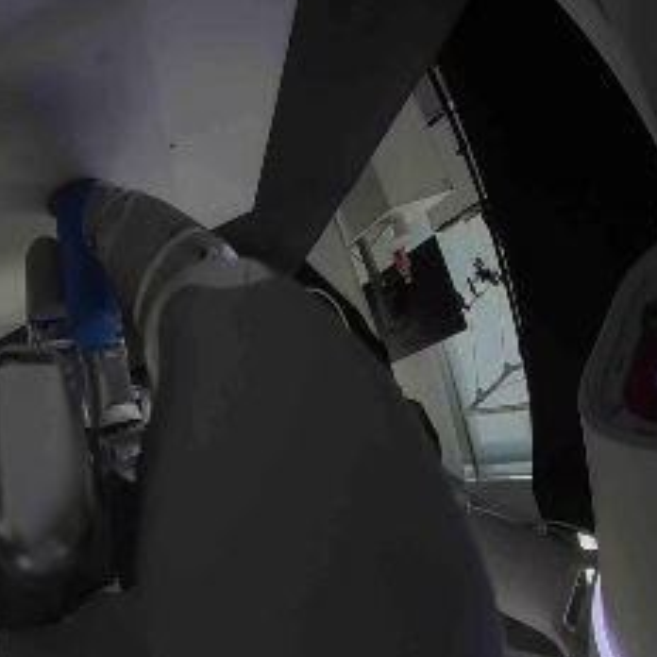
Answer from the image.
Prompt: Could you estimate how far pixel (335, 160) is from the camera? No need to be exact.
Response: 236 millimetres

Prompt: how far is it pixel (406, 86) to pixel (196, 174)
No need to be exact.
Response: 119 millimetres

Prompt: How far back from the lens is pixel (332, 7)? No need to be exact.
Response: 113 millimetres

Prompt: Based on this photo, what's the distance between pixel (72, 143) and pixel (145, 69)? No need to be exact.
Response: 28 millimetres

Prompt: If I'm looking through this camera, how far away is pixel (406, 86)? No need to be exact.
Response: 196 millimetres

